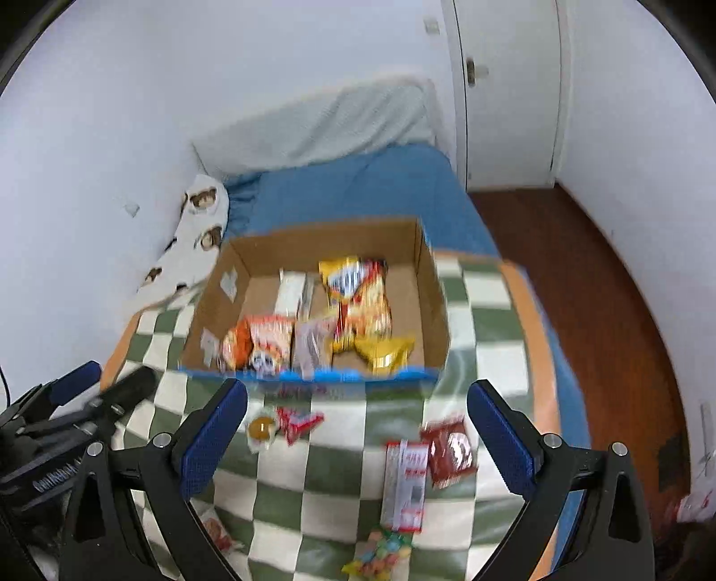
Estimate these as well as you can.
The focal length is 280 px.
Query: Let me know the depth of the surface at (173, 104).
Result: approx. 44.3 inches
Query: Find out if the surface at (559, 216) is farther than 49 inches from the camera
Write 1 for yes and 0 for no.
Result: 1
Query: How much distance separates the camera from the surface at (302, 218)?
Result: approx. 47.6 inches
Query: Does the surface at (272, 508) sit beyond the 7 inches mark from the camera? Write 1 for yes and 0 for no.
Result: 1
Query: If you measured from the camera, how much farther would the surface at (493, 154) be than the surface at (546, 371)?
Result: approx. 50.4 inches
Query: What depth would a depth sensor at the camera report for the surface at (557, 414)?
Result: approx. 11.4 inches
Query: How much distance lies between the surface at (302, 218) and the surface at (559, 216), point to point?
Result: approx. 71.6 inches
